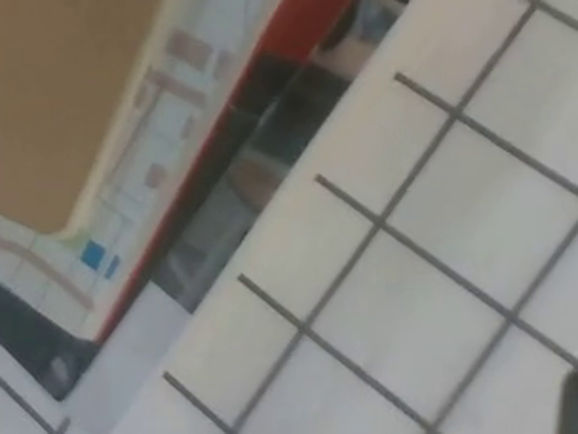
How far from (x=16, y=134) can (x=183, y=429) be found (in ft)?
0.35

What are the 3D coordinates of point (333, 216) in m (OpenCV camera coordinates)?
(0.014, 0.000, 0.353)

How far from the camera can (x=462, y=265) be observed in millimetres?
337

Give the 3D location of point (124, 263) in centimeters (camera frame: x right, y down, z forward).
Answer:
(-4.6, 1.3, 31.9)

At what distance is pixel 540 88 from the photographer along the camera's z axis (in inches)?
13.37

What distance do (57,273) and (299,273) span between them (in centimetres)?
7.5

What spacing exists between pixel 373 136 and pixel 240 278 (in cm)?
6.1

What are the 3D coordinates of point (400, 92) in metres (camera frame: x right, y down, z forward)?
(0.034, -0.038, 0.353)

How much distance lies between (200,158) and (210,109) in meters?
0.02

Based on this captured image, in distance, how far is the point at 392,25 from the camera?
1.049 feet

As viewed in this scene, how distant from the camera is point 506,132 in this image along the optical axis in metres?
0.34

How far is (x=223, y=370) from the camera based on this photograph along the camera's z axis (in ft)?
1.17

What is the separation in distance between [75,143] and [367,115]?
0.299 ft

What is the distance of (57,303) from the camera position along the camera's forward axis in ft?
1.06

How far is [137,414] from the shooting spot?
1.193 ft

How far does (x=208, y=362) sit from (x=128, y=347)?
0.04 metres

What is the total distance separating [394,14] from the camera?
0.32 metres

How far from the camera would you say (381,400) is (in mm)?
339
